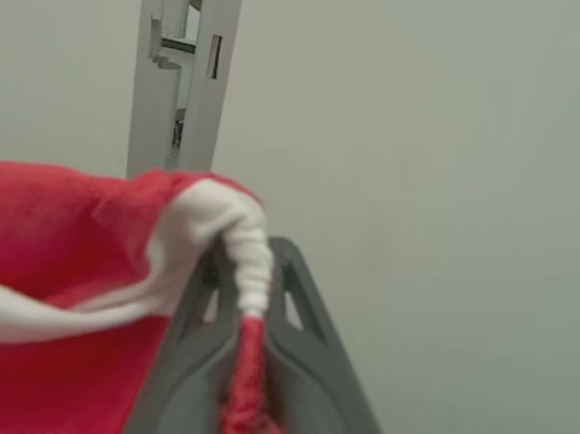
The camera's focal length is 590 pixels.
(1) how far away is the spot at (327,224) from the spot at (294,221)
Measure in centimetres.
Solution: 2.9 cm
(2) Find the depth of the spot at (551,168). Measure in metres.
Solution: 0.496 m
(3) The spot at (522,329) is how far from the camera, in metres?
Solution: 0.554 m
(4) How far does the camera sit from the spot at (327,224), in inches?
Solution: 21.1 in
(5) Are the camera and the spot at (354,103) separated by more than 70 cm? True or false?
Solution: false
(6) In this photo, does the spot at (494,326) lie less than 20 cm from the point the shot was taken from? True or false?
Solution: false
